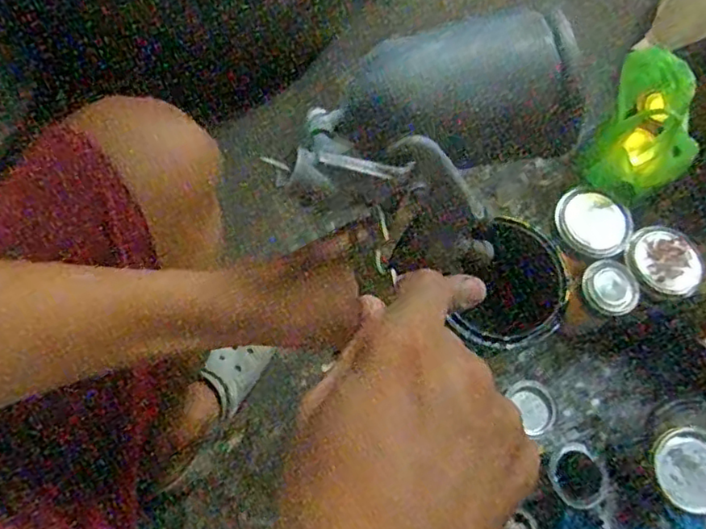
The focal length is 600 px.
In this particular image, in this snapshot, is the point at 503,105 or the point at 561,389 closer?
the point at 503,105

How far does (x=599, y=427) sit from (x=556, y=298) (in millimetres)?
268

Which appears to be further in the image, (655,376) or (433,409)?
(655,376)

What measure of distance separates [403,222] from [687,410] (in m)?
0.684

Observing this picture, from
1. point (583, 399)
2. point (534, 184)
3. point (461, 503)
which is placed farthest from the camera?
point (534, 184)

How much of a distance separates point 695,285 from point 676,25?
0.469 metres

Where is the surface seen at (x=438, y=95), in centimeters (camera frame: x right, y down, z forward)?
(4.5, -8.9, 31.6)

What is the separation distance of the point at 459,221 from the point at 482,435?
13.2 centimetres

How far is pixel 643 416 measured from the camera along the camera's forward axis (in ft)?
2.694

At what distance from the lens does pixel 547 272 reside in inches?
27.21

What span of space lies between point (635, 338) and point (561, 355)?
99 millimetres

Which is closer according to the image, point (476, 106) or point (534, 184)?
point (476, 106)

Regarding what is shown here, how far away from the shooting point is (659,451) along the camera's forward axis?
2.279ft

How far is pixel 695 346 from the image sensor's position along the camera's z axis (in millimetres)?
808

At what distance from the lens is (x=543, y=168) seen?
38.25 inches

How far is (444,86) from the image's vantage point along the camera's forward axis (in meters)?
0.314

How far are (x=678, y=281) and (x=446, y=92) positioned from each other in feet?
1.987

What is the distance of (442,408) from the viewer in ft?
0.687

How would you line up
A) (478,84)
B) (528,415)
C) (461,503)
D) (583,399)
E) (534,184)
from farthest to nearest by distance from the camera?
(534,184), (583,399), (528,415), (478,84), (461,503)

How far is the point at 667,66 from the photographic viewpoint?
770 millimetres

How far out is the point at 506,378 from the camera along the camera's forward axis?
2.807 ft

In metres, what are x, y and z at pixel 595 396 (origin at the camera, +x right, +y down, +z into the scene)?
(0.345, 0.187, 0.851)

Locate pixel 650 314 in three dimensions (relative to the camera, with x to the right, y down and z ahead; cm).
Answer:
(40.0, 6.7, 80.5)
